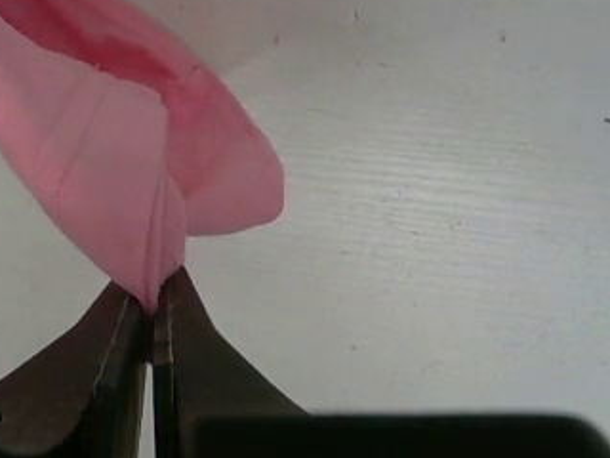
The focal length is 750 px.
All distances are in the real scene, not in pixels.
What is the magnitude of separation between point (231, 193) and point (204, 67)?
51 millimetres

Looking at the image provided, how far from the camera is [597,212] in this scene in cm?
30.9

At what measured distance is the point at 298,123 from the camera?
11.56 inches

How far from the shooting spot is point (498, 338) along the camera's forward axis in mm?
330

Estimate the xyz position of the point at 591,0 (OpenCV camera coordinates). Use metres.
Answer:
(0.100, -0.081, 0.278)

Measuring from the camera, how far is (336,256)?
316 millimetres

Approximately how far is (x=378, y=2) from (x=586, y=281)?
0.140 meters

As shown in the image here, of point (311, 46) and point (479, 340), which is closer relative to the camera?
point (311, 46)

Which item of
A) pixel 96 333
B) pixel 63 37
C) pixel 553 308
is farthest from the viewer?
pixel 553 308

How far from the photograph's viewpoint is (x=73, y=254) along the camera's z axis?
315 mm

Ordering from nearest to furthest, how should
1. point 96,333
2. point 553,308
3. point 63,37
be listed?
1. point 96,333
2. point 63,37
3. point 553,308

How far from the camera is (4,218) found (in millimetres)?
308

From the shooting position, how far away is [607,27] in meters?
0.282

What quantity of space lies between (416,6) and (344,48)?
0.097 ft

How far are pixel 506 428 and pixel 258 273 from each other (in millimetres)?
283

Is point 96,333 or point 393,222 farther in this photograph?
point 393,222

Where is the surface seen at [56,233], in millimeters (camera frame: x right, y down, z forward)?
(-107, 2, 311)

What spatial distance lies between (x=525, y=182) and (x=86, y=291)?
0.612 ft

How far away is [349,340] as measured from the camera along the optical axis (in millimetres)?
331

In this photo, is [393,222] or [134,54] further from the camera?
[393,222]

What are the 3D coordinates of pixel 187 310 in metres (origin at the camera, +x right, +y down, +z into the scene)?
(-0.018, 0.013, 0.116)

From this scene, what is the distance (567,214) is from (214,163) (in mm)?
139

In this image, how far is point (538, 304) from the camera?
1.063 feet
